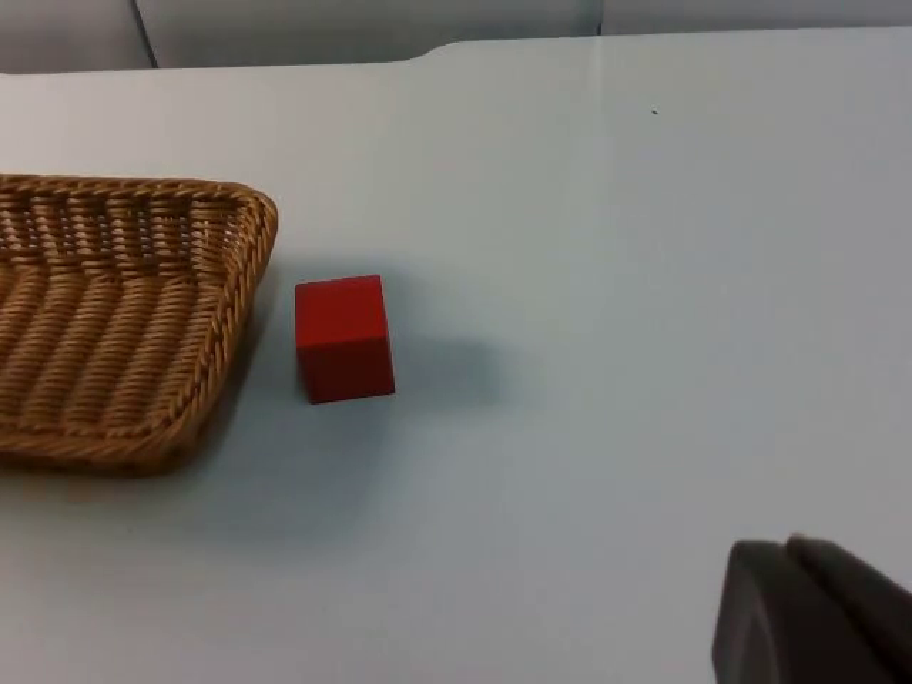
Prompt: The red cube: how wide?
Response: 4.8 centimetres

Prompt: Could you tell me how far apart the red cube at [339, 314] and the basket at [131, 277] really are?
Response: 16.7 centimetres

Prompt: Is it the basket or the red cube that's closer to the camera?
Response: The red cube

